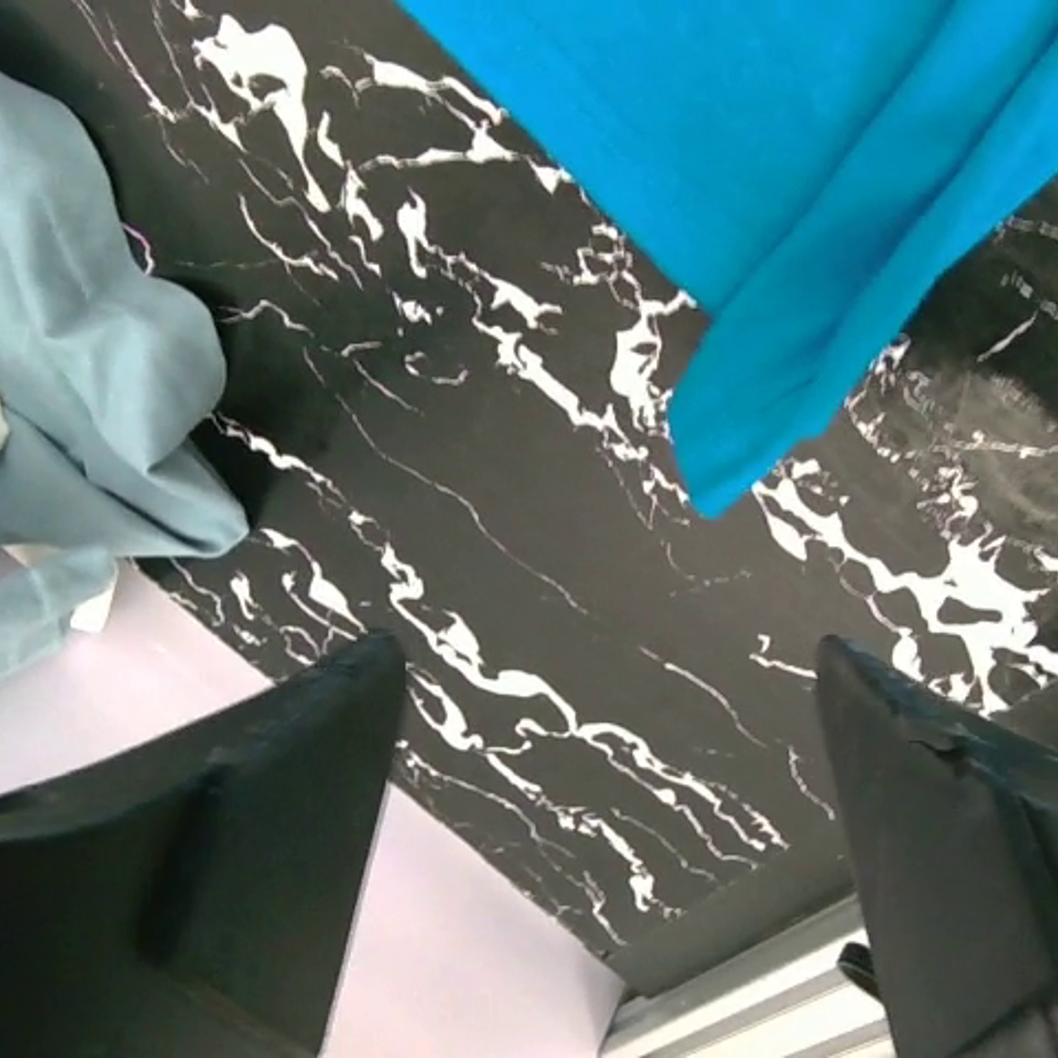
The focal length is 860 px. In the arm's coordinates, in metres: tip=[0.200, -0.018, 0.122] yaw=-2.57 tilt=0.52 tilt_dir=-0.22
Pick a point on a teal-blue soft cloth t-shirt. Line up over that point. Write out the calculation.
Teal-blue soft cloth t-shirt: at (805, 155)
Where the gripper would land: (752, 444)
Offset right in the image ≈ 0.004 m
Offset up in the image ≈ 0.071 m
Image right, in the arm's axes = (cos(yaw), sin(yaw)) = (cos(-2.57), sin(-2.57)) = (-0.841, -0.541)
Image up, in the arm's axes = (-sin(yaw), cos(yaw)) = (0.541, -0.841)
Move = offset right × image right + offset up × image up = 0.004 × (-0.841, -0.541) + 0.071 × (0.541, -0.841) = (0.035, -0.062) m
New position = tip + move = (0.200, -0.018) + (0.035, -0.062) = (0.235, -0.080) m
Length of the move = √(0.035² + (-0.062)²) = 0.071 m
Lined up already (within 0.02 m)? 0.071 ≥ 0.02, so no
